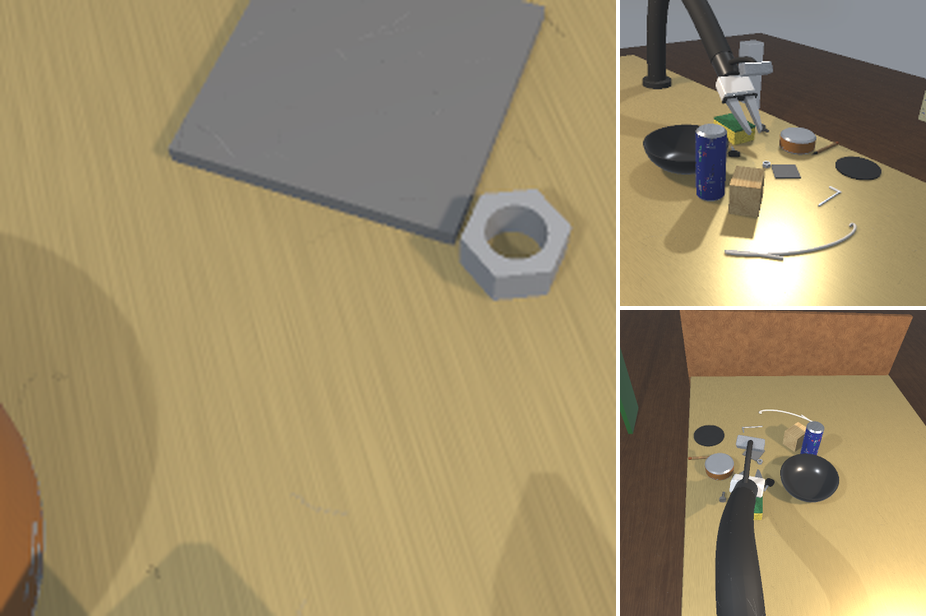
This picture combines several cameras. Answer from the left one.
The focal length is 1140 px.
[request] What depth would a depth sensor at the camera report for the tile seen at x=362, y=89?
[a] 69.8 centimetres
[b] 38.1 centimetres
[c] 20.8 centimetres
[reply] c
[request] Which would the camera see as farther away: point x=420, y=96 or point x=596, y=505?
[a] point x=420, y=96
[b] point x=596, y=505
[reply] a
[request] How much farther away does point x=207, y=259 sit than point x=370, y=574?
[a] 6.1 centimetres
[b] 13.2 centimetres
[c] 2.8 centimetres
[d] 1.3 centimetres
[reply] c
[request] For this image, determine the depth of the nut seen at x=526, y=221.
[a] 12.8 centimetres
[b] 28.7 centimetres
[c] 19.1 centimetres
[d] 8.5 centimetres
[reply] c
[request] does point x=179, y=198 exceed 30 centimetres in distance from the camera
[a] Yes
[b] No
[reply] b
